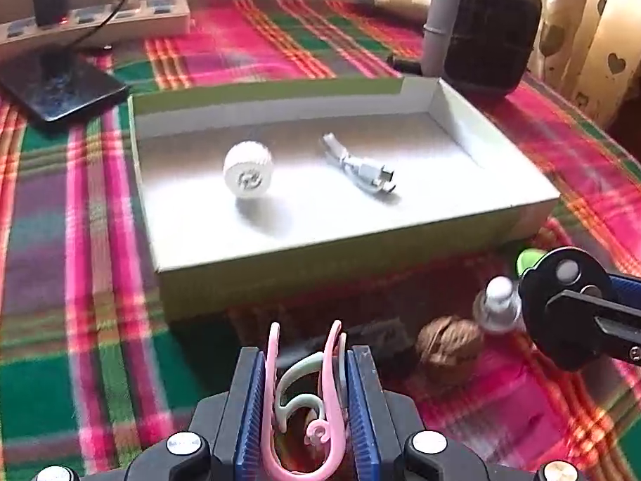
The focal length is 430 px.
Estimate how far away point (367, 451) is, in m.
0.078
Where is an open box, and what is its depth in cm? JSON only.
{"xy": [508, 212], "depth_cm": 22.3}
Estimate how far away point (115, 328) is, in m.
0.178
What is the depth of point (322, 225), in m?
0.238
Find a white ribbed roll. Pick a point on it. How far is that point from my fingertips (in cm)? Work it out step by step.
Where the fingertips would meet: pixel (303, 363), depth ~ 13.1 cm
White ribbed roll: pixel (248, 170), depth ~ 22.9 cm
Ahead = object depth - fingertip depth = 22.9 - 13.1 = 9.8 cm
Right of the fingertips ~ -2.9 cm
Down from the fingertips ~ -7.7 cm
Total distance = sqrt(ahead**2 + right**2 + down**2) = sqrt(9.8**2 + (-2.9)**2 + (-7.7)**2) = 12.8 cm
